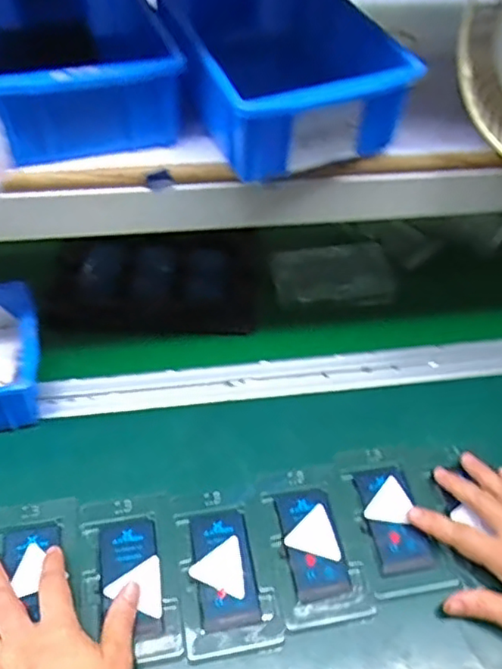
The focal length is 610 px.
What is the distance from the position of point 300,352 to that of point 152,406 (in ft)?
0.56

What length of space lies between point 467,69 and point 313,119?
0.348 ft

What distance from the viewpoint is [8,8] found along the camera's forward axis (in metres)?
0.51

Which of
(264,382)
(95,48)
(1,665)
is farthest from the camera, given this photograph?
(264,382)

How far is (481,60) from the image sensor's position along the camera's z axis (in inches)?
17.44

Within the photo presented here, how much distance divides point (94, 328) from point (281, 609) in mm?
332

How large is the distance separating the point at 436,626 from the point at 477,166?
350 millimetres

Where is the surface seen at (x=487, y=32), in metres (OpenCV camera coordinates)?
(0.159, -0.203, 0.415)

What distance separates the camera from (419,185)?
473 millimetres

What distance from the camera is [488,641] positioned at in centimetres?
44.1

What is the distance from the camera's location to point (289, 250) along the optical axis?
676mm

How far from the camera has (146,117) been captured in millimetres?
428

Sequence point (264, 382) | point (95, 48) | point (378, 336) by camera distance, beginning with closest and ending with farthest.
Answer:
point (95, 48), point (264, 382), point (378, 336)

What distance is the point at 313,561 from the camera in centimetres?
47.0

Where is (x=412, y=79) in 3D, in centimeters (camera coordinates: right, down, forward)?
(10.6, -16.7, 40.5)

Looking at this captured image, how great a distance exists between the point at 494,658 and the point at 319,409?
0.823ft

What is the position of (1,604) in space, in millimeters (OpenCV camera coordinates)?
(-172, 186, 412)

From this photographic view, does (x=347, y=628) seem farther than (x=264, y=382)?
No

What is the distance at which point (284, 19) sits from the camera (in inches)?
20.02

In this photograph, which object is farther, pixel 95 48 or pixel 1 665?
pixel 95 48

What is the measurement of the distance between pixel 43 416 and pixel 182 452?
13.8 centimetres

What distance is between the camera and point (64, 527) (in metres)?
0.48

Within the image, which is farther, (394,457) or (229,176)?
(394,457)
